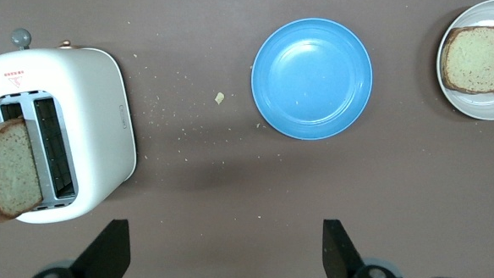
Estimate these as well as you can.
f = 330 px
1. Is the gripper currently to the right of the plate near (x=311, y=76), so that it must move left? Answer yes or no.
No
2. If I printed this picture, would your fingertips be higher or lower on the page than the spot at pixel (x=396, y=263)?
The fingertips are higher in the picture.
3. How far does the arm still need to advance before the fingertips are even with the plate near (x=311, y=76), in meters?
Something like 0.391 meters.
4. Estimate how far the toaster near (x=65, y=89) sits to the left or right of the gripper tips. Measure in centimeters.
21.2 centimeters to the left.
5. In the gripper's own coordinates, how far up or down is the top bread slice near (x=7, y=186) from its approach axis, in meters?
It's 0.049 meters down.
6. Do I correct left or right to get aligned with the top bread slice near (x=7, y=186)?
Looks like left.
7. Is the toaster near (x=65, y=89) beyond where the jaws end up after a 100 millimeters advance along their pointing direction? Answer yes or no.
Yes
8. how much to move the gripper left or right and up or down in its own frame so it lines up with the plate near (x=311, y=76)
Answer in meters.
Go 0.115 meters to the right and 0.070 meters up.
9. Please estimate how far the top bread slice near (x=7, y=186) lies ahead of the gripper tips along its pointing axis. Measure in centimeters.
Roughly 19.2 centimeters ahead of the tips.
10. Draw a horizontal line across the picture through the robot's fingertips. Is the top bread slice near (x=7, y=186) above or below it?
In the picture, the top bread slice near (x=7, y=186) is above the robot's fingertips.
